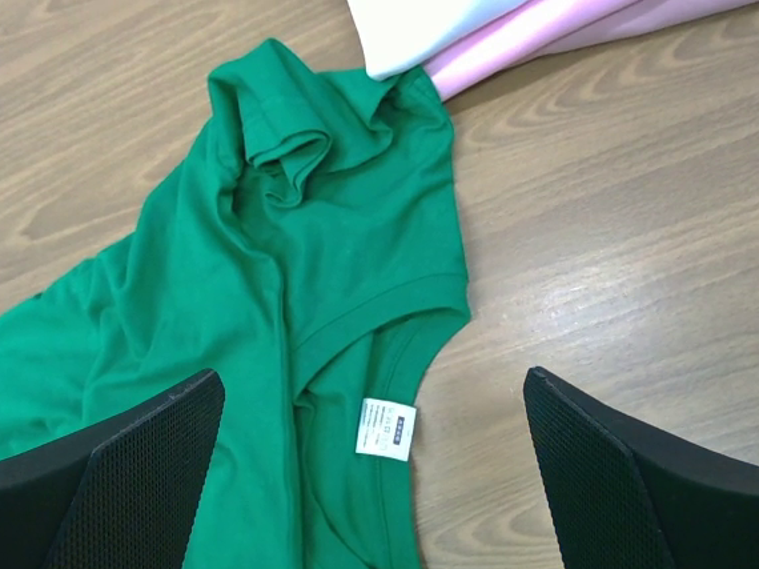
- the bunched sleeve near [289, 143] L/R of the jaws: left
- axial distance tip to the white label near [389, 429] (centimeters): 5.5
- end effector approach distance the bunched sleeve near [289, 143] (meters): 0.172
